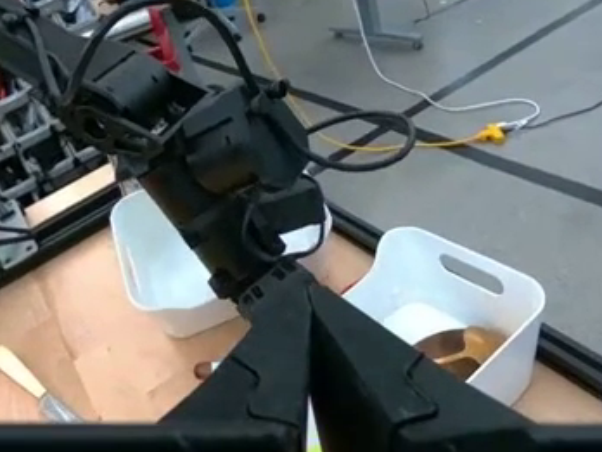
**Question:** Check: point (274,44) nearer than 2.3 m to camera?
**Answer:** no

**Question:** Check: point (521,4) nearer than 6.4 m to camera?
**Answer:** yes

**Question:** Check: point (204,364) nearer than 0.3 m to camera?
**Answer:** no

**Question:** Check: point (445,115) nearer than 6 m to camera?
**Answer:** yes

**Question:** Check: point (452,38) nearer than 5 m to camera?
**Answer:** yes

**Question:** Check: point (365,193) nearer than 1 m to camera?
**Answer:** no

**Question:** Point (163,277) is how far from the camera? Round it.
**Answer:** 0.6 m

